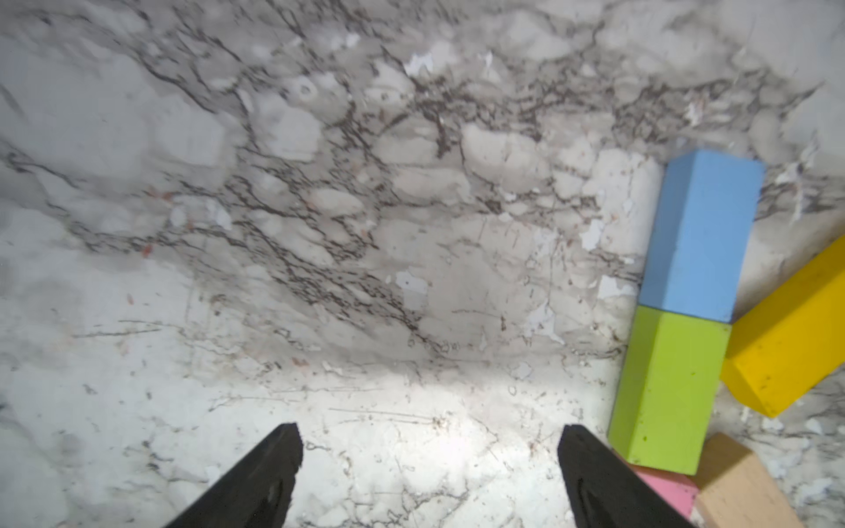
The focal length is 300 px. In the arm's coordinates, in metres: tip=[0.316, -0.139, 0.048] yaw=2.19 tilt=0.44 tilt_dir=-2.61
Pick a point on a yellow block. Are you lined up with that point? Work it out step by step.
Yellow block: at (767, 343)
Going straight down, the gripper lands at: (423, 384)
Error right in the image: about 0.139 m
Error up in the image: about 0.021 m
Image right, in the arm's axes = (cos(yaw), sin(yaw)) = (cos(2.19), sin(2.19)) = (-0.580, 0.814)
Image up, in the arm's axes = (-sin(yaw), cos(yaw)) = (-0.814, -0.580)
Move = error right * image right + error up * image up = 0.139 * (-0.580, 0.814) + 0.021 * (-0.814, -0.580) = (-0.098, 0.101) m
New position = tip + move = (0.316, -0.139) + (-0.098, 0.101) = (0.218, -0.038) m
Length of the move = sqrt((-0.098)^2 + 0.101^2) = 0.141 m
Lined up (within 0.02 m)? 0.141 >= 0.02, so no
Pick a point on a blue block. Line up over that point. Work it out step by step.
Blue block: at (711, 182)
Going straight down, the gripper lands at: (423, 384)
Error right in the image: about 0.113 m
Error up in the image: about 0.081 m
Image right, in the arm's axes = (cos(yaw), sin(yaw)) = (cos(2.19), sin(2.19)) = (-0.580, 0.814)
Image up, in the arm's axes = (-sin(yaw), cos(yaw)) = (-0.814, -0.580)
Move = error right * image right + error up * image up = 0.113 * (-0.580, 0.814) + 0.081 * (-0.814, -0.580) = (-0.131, 0.045) m
New position = tip + move = (0.316, -0.139) + (-0.131, 0.045) = (0.185, -0.094) m
Length of the move = sqrt((-0.131)^2 + 0.045^2) = 0.139 m
Lined up before moving (within 0.02 m)? 0.139 >= 0.02, so no
